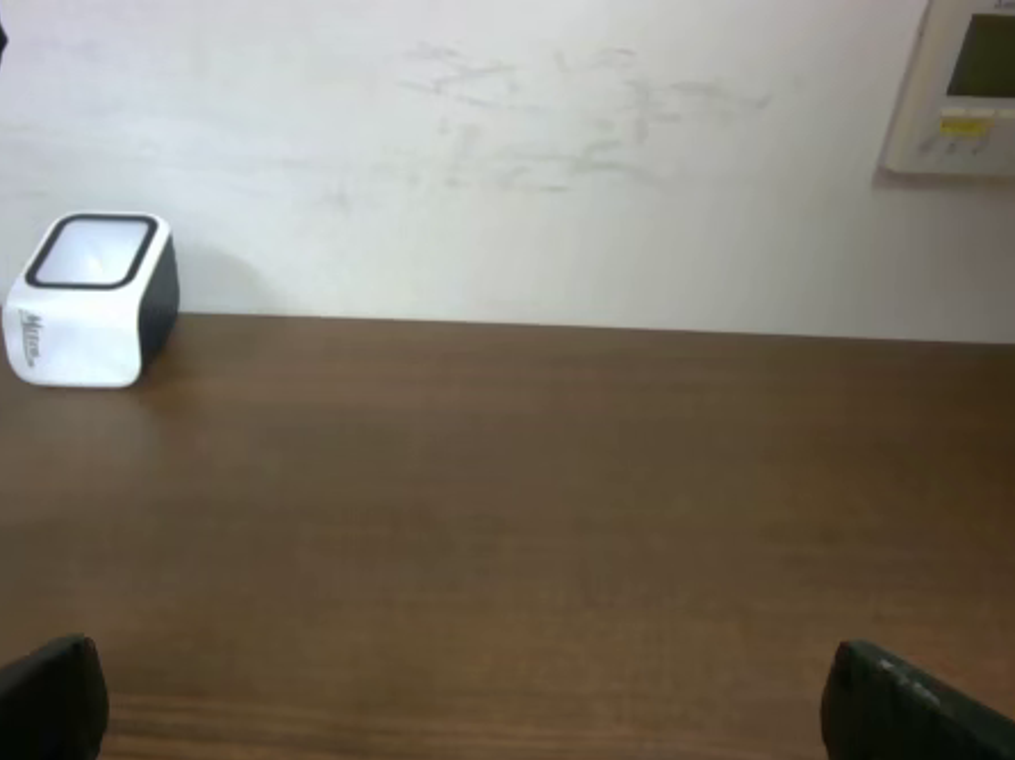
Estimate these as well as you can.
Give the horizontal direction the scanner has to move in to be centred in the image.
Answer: right
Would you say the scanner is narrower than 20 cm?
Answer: yep
